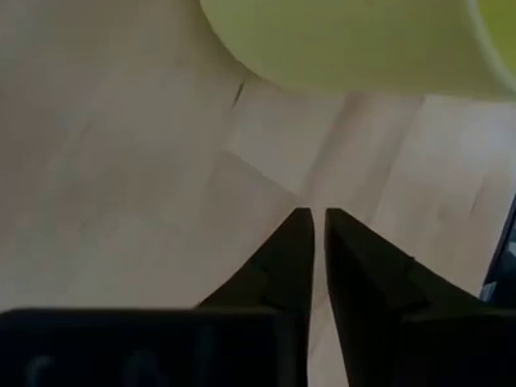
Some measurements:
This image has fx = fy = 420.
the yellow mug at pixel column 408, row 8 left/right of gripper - Right.
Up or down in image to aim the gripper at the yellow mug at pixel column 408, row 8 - Up.
